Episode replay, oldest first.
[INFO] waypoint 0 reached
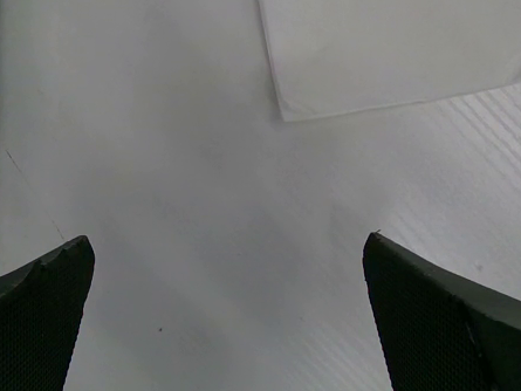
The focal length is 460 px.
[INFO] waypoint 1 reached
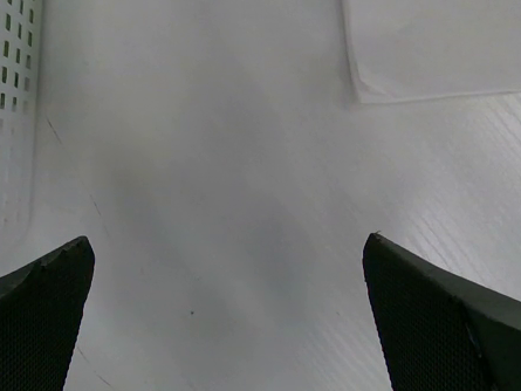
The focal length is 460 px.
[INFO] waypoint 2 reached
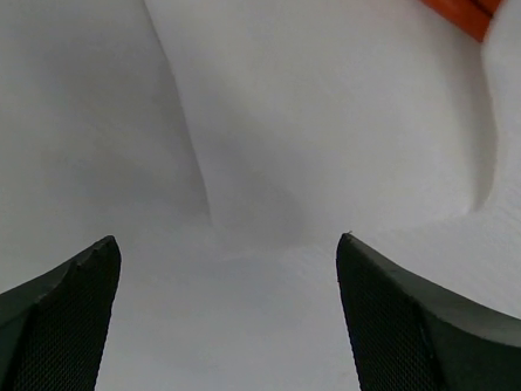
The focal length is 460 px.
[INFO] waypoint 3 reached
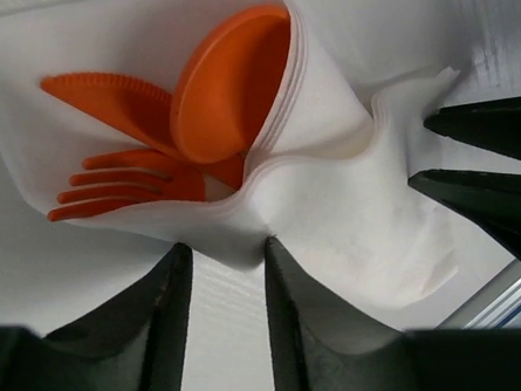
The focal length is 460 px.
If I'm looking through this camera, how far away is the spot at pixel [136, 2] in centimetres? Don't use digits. ten centimetres
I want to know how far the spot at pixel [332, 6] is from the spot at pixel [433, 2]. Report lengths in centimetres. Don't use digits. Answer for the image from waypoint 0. four centimetres
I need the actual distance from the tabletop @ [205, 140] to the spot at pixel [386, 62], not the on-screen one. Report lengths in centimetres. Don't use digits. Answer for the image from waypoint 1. nine centimetres
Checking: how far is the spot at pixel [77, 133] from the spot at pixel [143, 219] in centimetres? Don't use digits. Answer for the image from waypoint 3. three centimetres
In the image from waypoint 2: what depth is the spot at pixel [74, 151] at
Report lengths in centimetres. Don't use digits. nineteen centimetres
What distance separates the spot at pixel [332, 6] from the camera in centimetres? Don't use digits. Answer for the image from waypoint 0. twenty-one centimetres
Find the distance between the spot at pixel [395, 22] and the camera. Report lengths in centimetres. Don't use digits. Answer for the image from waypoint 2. sixteen centimetres
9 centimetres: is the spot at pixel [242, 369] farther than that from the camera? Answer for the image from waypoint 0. yes
